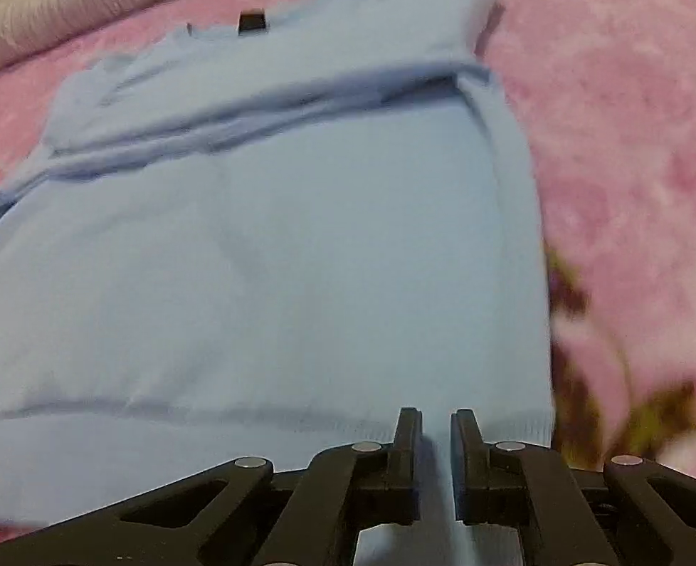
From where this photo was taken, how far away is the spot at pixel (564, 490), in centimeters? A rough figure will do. 7 centimeters
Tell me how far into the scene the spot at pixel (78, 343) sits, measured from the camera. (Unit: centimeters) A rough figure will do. 25 centimeters
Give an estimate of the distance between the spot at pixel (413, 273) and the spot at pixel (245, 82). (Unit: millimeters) 236 millimeters
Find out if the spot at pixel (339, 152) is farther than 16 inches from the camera no
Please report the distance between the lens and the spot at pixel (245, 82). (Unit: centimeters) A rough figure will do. 37 centimeters
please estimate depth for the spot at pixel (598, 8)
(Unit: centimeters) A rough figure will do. 40 centimeters
